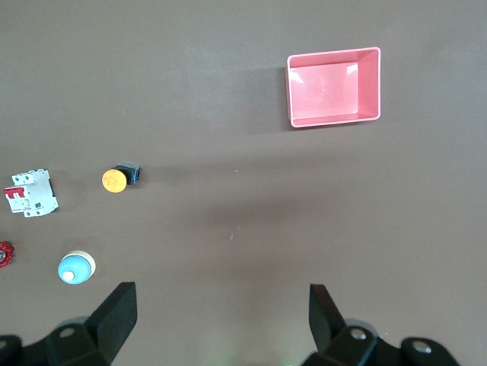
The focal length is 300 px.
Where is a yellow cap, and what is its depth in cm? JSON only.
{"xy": [114, 179], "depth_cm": 47.7}
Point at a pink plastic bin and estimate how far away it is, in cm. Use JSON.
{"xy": [333, 87], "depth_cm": 52.6}
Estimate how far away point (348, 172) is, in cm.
56.6
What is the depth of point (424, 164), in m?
0.565
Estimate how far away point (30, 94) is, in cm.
51.7
